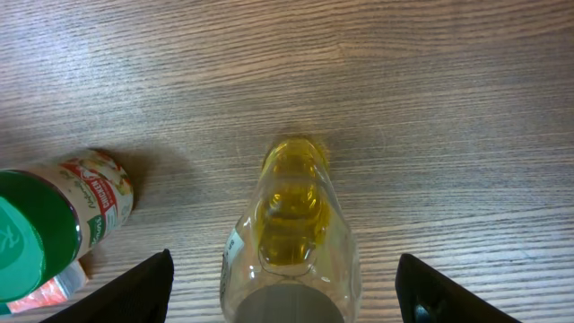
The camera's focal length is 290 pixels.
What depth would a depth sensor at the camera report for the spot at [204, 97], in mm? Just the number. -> 201
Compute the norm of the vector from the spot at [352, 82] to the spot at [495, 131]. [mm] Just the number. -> 104
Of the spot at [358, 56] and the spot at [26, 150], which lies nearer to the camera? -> spot at [358, 56]
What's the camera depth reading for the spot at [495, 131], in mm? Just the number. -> 196
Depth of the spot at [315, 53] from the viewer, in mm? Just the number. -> 190
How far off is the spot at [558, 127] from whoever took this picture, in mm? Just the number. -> 193
